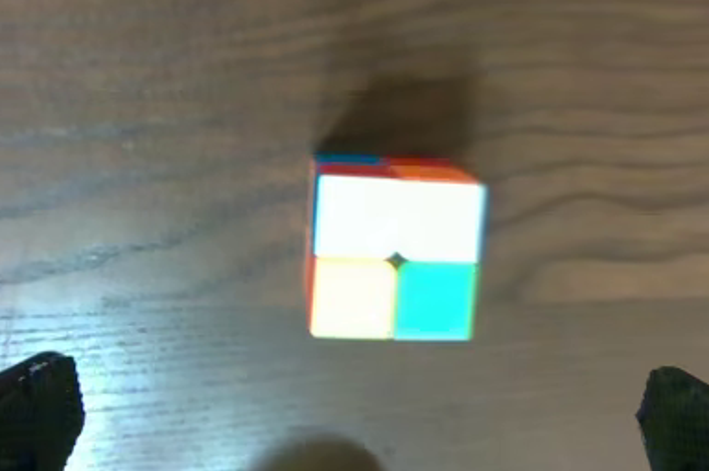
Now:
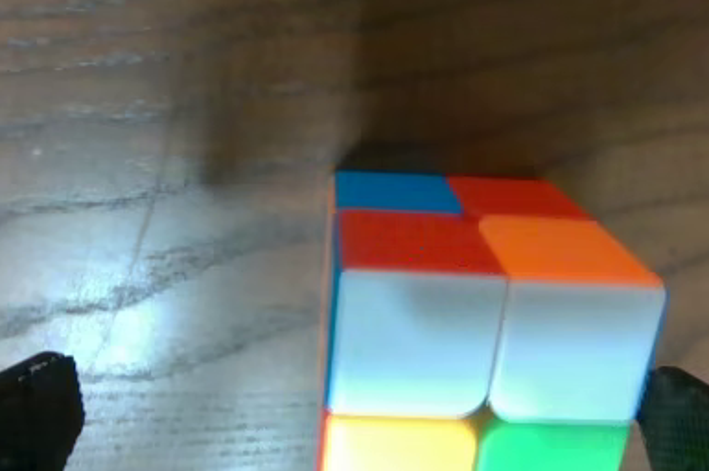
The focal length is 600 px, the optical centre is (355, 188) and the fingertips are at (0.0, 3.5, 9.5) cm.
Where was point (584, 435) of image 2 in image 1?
[453, 269]
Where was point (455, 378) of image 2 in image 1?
[382, 235]
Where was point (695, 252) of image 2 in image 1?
[531, 207]
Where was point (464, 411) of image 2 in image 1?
[387, 256]
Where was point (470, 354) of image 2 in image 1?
[388, 222]
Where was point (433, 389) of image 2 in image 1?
[371, 242]
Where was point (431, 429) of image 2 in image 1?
[371, 264]
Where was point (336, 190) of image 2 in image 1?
[310, 161]
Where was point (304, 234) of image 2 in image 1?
[288, 196]
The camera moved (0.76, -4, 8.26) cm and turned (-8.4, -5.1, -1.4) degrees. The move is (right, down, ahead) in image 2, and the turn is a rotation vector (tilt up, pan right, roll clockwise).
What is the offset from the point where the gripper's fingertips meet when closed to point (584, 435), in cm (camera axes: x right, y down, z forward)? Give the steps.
In image 1: (453, 269)
Lens distortion: small
With the camera's turn undone = (453, 269) rotated by (8.4, 5.1, 1.4) degrees = (507, 184)
Parallax in y = 184 - 435 = -251 px
Pixels from centre = 184 - 188 = -4 px
Depth = (focal length · move down - pixels from centre · move ahead) / parallax = (600 · (-4) - (-4) · 8.26) / (-251) = (-2400 - (-33.04)) / (-251) = -2366.96 / (-251) = 9.4 cm
Right of the camera = (x - centre x) · depth / focal length = (584 - 355) · 9.4 / 600 = 3.6 cm
Down from the camera = (y - centre y) · depth / focal length = (435 - 188) · 9.4 / 600 = 3.9 cm
From the fingertips = (right, down, depth) - fingertips = (3.6, 3.9, 9.4) - (0.0, 3.5, 9.5) = (3.6, 0.4, -0.1) cm
Between the fingers? maybe
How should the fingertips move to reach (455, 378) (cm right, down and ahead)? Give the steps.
In image 1: (382, 235)
Lens distortion: small
With the camera's turn undone = (382, 235) rotated by (8.4, 5.1, 1.4) degrees = (436, 148)
Parallax in y = 148 - 378 = -230 px
Pixels from centre = 148 - 188 = -40 px
Depth = (focal length · move down - pixels from centre · move ahead) / parallax = (600 · (-4) - (-40) · 8.26) / (-230) = (-2400 - (-330.4)) / (-230) = -2069.6 / (-230) = 9.0 cm
Right of the camera = (x - centre x) · depth / focal length = (455 - 355) · 9.0 / 600 = 1.5 cm
Down from the camera = (y - centre y) · depth / focal length = (378 - 188) · 9.0 / 600 = 2.9 cm
From the fingertips = (right, down, depth) - fingertips = (1.5, 2.9, 9.0) - (0.0, 3.5, 9.5) = (1.5, -0.6, -0.5) cm
Between the fingers? yes
